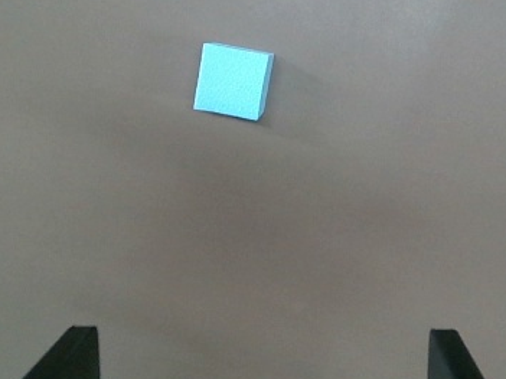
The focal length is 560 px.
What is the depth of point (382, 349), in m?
0.599
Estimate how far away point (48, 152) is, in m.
0.570
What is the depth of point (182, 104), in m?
0.561
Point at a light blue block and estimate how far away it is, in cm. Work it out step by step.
Pixel: (232, 82)
Edge pixels: (198, 75), (269, 88)
Size in the image = √((269 - 198)² + (88 - 75)²) = 72 px
Real size ≈ 6.4 cm
Depth = focal length × real size / size in the image = 560 × 6.4 / 72 = 49.8 cm
